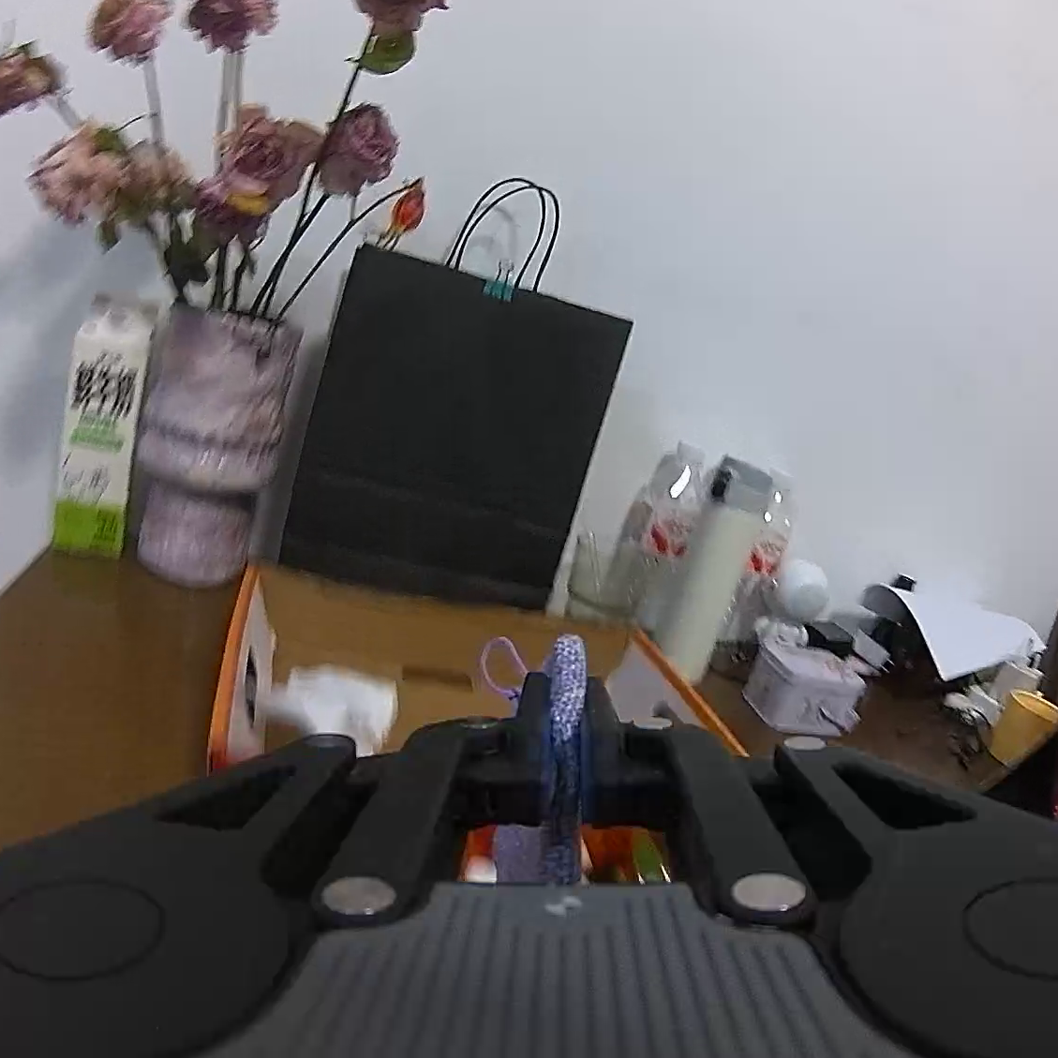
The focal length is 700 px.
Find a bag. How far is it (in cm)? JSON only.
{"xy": [460, 405], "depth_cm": 58.9}
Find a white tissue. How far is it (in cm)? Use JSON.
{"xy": [320, 696], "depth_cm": 40.4}
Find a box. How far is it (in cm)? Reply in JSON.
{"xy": [111, 346], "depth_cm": 49.2}
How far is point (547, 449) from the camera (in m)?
0.614
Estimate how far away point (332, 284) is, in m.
0.615
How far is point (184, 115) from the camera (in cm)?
52.3
